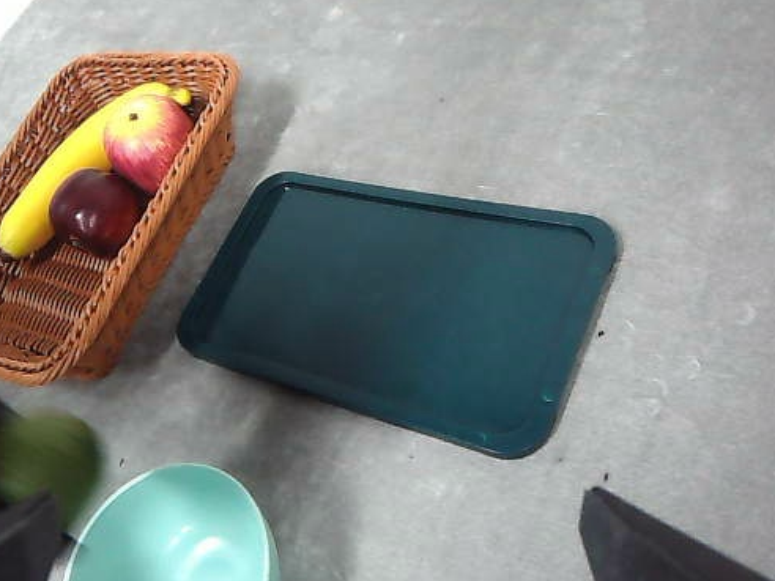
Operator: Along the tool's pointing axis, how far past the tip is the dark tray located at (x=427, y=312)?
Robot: I'd say 31.9 cm.
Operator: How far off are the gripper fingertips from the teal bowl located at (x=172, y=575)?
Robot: Approximately 33.1 cm.
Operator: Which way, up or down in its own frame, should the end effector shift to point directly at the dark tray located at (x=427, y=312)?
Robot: For pointing at the dark tray located at (x=427, y=312), the required vertical shift in the tool frame is down.
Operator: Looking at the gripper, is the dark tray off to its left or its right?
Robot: Easy: right.
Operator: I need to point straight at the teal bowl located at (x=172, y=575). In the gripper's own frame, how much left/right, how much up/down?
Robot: Shift 8.8 cm to the left and 21.0 cm down.
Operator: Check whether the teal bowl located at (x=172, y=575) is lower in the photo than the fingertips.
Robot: Yes.
